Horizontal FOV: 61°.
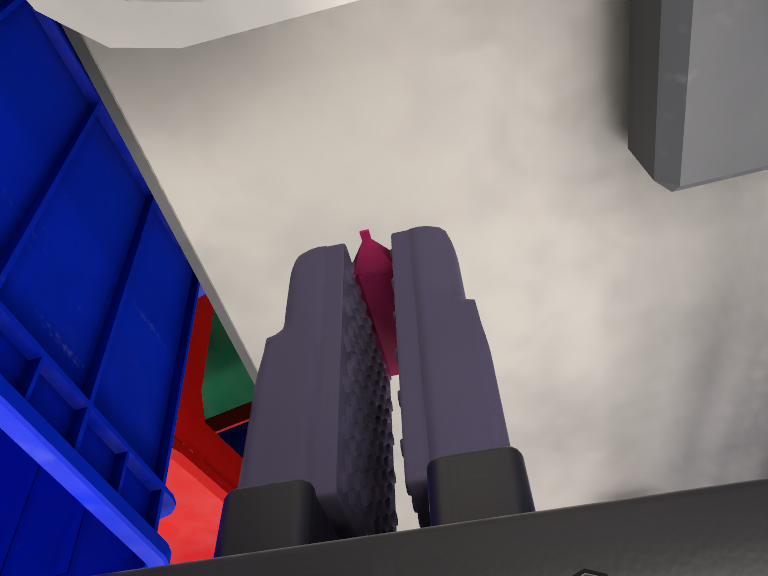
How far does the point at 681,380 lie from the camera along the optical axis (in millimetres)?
327

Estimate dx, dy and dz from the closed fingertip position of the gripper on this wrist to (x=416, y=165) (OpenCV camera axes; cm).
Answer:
(1.1, -4.9, 10.7)

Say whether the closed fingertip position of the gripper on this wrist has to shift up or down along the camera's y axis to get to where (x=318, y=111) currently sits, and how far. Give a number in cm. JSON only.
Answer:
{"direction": "up", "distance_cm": 6.4}

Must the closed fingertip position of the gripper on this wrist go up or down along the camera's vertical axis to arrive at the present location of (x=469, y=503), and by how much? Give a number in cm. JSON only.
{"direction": "down", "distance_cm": 1.9}

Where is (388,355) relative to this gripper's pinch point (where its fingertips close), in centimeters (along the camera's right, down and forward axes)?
(0.0, 0.9, 0.2)

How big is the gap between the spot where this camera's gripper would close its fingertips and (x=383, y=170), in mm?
117

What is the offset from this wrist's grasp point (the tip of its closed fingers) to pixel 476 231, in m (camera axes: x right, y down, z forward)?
(0.035, -0.027, 0.127)

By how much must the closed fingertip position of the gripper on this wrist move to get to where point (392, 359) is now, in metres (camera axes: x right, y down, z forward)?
(0.000, 0.010, 0.003)

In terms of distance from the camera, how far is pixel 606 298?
0.287 meters

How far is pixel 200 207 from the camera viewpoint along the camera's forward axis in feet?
0.791

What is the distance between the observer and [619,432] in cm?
35.0

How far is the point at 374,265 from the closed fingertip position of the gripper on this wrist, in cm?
1.5

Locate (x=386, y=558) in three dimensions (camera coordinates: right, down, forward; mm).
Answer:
(0, 27, 64)

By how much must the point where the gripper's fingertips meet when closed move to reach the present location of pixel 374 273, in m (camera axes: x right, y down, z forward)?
(-0.003, -0.007, -0.012)

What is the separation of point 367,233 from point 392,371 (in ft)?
0.112

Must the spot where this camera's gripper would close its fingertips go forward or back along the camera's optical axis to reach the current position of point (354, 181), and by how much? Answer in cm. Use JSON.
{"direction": "forward", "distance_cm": 10.9}

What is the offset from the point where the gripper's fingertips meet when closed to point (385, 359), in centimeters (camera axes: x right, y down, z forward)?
(-0.1, 1.0, 0.3)

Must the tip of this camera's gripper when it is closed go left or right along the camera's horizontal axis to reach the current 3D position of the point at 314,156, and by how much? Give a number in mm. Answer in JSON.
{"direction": "left", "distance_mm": 26}
